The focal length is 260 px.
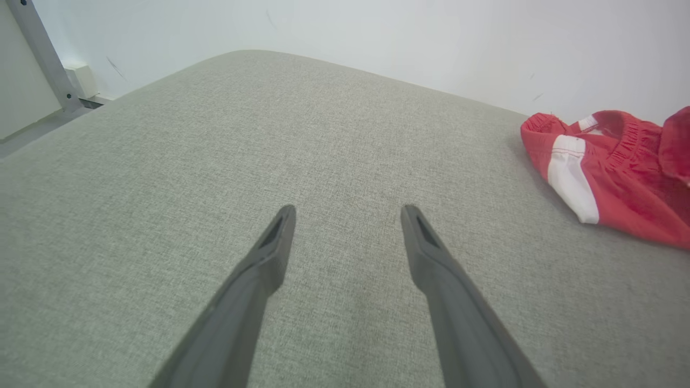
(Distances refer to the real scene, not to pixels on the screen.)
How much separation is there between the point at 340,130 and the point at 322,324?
0.576 feet

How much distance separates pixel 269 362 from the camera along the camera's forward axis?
0.131 metres

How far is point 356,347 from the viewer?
5.46 inches

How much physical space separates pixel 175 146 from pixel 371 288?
0.631 feet

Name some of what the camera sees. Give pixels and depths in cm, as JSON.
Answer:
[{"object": "garment", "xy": [609, 172], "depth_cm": 21.1}]

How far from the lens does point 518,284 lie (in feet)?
0.553

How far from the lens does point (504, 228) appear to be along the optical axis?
0.645ft

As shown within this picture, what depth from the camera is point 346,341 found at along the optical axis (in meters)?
0.140

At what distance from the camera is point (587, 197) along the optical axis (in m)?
0.204

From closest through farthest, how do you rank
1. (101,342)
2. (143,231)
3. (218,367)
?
1. (218,367)
2. (101,342)
3. (143,231)

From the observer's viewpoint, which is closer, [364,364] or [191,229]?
[364,364]

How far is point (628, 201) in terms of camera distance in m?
0.205

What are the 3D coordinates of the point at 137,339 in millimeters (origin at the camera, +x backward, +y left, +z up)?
(-130, 107, -70)

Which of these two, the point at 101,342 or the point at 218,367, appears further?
the point at 101,342

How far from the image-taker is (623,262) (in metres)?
0.192

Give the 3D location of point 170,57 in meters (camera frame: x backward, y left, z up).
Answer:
(-0.609, 0.419, 0.354)

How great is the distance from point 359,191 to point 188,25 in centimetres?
63.5

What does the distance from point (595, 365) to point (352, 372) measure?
0.145 m
